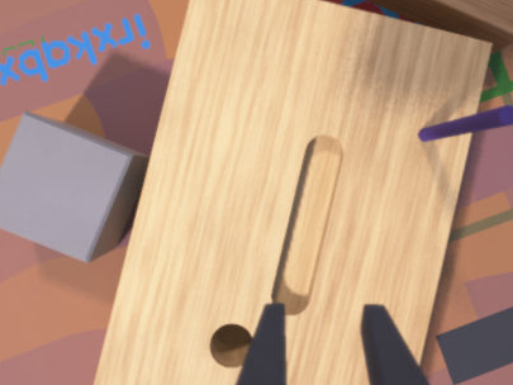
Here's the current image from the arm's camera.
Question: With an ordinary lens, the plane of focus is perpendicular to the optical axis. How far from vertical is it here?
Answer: 88°.

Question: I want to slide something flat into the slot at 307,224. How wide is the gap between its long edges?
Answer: 0.012 metres.

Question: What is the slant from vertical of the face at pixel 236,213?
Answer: 90°.

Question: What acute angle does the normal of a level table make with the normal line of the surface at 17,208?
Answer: 0°.

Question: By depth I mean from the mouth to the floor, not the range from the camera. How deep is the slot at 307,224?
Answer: 0.007 metres.

